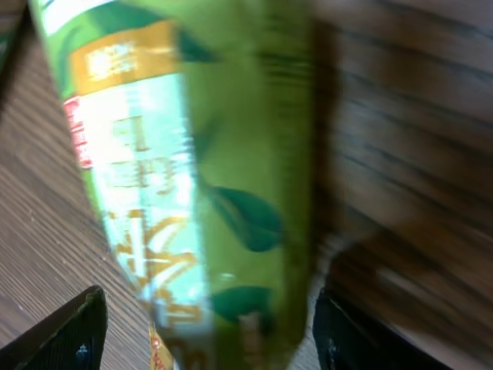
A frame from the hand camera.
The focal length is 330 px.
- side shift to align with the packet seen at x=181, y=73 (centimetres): left 0.5
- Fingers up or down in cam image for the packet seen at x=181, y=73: up
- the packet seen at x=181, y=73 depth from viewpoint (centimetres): 6.0
